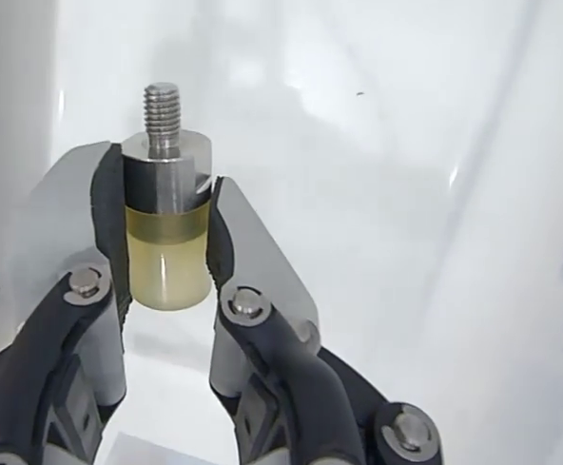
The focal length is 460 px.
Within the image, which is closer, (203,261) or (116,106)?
(203,261)

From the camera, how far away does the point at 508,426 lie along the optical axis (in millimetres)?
253

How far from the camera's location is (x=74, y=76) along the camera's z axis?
17.1cm

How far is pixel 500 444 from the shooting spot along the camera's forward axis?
0.844 ft

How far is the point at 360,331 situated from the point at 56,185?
16.9 centimetres

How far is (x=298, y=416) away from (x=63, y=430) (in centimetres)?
3.8

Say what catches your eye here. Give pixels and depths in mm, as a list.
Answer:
- threaded stud (163, 197): 113 mm

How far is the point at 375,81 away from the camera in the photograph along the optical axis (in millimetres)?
182

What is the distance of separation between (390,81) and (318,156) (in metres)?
0.04

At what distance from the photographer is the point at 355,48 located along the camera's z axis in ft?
0.58

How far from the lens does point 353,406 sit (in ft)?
0.28

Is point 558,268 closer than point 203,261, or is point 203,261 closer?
point 203,261

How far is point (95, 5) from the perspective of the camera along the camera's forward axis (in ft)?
0.53

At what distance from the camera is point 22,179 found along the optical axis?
0.17 metres

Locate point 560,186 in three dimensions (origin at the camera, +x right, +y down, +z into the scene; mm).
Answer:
(106, -18, 204)

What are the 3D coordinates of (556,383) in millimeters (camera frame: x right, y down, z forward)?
(122, 67, 243)

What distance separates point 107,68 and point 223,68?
4.8 cm

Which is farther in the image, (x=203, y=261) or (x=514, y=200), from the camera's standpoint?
(x=514, y=200)
